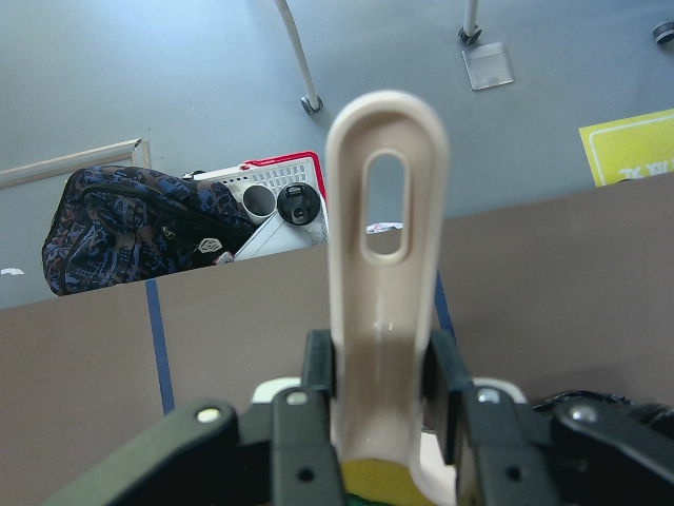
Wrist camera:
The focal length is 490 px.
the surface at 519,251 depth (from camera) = 386 mm.
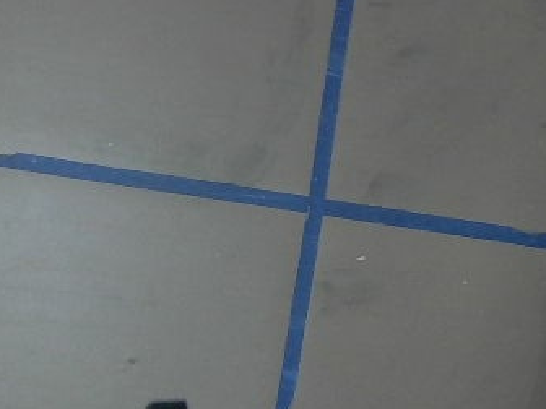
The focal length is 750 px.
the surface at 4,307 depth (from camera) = 471 mm.
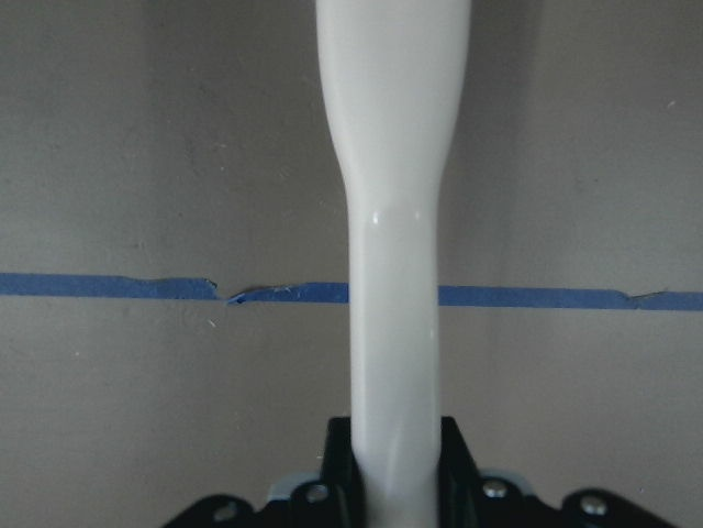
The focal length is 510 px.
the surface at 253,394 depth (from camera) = 241 mm.
